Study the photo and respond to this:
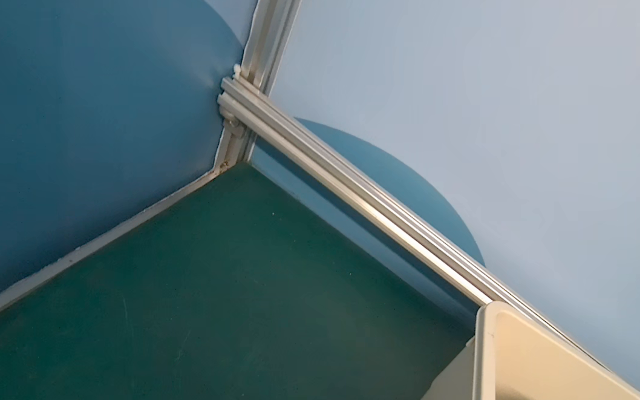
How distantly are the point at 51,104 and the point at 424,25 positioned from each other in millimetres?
323

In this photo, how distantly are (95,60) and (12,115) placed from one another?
67 millimetres

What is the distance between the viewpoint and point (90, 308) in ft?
1.078

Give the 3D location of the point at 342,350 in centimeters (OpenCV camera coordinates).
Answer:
(2.4, 14.5, 39.6)

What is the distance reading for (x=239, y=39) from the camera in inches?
18.50

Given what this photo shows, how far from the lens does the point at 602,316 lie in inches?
17.17

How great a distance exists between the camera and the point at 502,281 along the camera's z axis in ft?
1.561

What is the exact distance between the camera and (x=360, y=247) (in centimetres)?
51.8

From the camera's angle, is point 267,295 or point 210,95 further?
point 210,95

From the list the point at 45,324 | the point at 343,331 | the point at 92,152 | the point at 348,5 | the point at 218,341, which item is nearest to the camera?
the point at 45,324

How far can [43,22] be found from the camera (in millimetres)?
293

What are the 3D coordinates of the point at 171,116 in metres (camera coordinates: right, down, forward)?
(-0.145, -0.072, 0.443)

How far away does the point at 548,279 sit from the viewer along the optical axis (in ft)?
1.482

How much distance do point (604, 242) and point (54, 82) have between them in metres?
0.510

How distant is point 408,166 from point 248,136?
0.649 ft

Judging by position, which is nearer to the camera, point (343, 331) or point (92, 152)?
point (92, 152)

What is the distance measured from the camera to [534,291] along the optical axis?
1.523ft

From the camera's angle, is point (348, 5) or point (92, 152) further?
point (348, 5)

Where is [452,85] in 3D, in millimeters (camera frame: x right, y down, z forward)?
(138, -105, 431)

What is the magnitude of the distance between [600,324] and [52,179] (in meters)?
0.575

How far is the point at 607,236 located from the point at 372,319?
0.266 metres

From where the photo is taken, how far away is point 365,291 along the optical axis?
467mm

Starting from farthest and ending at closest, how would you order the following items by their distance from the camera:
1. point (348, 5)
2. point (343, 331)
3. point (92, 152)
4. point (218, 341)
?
point (348, 5), point (343, 331), point (92, 152), point (218, 341)
